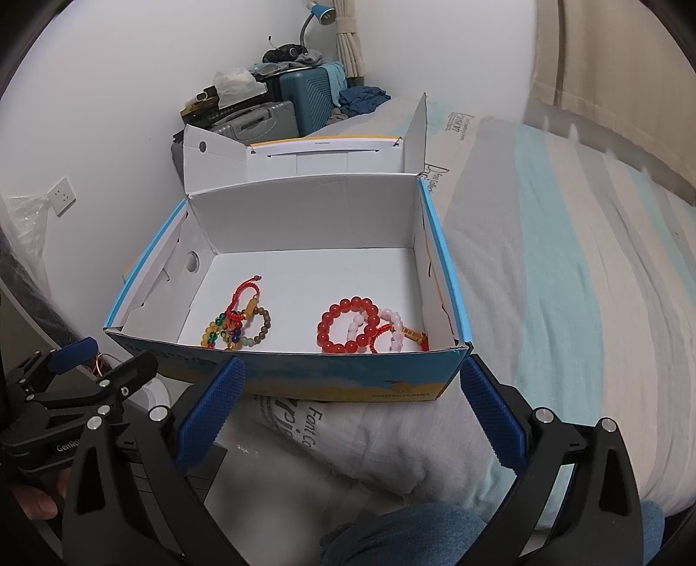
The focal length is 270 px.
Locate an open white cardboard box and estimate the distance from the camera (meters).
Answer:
[305, 209], 0.352 meters

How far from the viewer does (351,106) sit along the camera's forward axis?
40.73 inches

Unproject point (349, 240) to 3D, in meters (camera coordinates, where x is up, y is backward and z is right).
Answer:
(0.063, -0.388, -0.008)

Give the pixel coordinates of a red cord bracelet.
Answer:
(242, 292)

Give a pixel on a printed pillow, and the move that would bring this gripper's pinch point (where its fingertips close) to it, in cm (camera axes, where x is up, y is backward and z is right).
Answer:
(305, 431), offset (-13.2, -13.8, -5.9)

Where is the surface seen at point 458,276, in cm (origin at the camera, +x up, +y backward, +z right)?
(0.9, -35.1, 14.1)

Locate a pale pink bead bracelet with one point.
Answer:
[392, 327]

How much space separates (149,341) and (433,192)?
0.540 m

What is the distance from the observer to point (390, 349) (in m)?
0.286

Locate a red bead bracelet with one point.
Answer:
(348, 327)

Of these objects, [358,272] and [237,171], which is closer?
[358,272]

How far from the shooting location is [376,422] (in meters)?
0.238

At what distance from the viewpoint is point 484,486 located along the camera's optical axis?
181mm

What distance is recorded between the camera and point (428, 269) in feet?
0.915

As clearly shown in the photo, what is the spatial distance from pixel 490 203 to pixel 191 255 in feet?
1.840

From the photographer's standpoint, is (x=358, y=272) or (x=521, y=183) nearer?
(x=358, y=272)

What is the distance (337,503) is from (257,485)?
251mm

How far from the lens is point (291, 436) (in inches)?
11.01

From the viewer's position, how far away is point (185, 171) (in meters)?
0.320

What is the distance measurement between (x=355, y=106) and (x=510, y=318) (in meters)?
1.142

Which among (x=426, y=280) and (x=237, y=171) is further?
(x=237, y=171)

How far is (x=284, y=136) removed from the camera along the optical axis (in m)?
0.893
